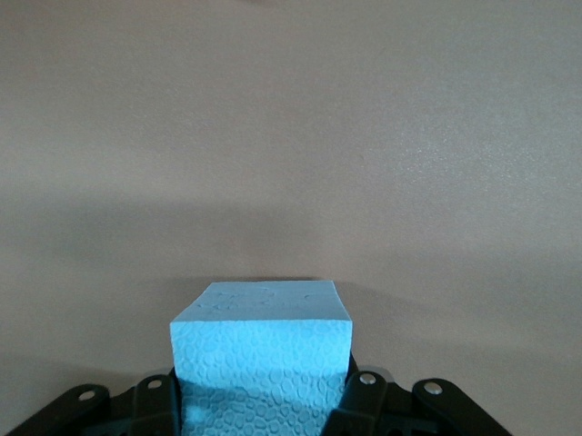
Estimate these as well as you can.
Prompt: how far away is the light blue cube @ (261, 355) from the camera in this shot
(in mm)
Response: Roughly 117 mm from the viewpoint.

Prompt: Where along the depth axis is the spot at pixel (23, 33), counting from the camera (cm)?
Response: The depth is 18 cm.

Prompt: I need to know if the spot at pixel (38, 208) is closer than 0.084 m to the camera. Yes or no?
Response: No

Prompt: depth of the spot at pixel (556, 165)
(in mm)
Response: The depth is 178 mm.

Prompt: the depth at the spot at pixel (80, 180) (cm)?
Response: Estimated at 19 cm.

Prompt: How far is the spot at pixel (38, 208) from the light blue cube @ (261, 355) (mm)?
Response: Roughly 159 mm.

